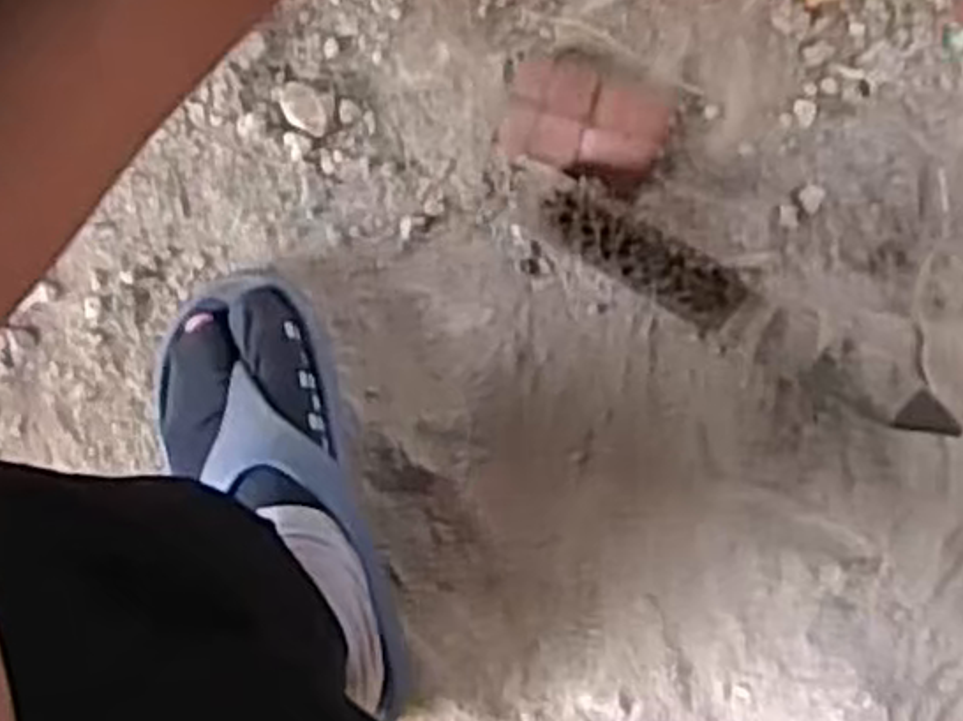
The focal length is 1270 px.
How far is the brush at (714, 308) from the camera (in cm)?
62.9
